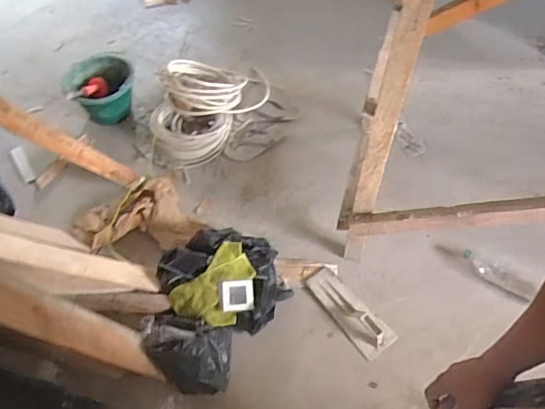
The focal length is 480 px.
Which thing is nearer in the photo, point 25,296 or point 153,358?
point 25,296

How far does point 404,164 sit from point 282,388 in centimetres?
92.2

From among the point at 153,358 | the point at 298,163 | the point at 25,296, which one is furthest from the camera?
the point at 298,163

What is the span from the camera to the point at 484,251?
1.551m

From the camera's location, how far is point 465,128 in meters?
1.906

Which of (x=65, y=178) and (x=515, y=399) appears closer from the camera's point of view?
(x=515, y=399)

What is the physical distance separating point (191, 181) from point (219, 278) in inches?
18.90

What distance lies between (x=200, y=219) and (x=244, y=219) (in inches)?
5.95

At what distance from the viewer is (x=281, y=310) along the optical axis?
1.447 m

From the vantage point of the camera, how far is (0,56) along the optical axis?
7.185 feet

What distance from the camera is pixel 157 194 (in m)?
1.685

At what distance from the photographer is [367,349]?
1391 millimetres

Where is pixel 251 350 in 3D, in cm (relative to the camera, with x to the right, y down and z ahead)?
(-6.0, 41.9, 139.0)

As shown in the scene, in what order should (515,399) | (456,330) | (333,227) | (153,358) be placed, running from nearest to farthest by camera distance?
(515,399) → (153,358) → (456,330) → (333,227)

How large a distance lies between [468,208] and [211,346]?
77.3 cm

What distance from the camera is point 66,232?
161.7cm

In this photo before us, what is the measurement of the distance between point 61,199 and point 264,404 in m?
1.051

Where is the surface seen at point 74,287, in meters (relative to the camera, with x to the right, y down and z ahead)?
(-0.527, 0.220, 1.284)

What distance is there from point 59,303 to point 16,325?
0.156m

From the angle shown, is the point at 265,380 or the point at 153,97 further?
the point at 153,97

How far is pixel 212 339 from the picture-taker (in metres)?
1.337

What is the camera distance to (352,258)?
1.547 meters

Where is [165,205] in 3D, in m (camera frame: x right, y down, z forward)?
(-0.371, 0.003, 1.668)
